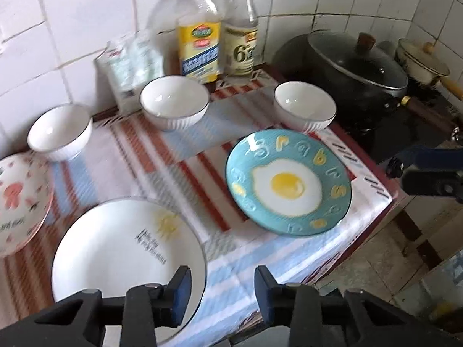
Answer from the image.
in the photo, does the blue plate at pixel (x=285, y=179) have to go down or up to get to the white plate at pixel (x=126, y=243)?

down

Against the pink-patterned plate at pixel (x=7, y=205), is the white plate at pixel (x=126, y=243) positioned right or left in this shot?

right

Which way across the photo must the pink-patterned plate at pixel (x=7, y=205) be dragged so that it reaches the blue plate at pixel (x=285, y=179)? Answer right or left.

right

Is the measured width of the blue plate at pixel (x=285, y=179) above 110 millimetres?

yes

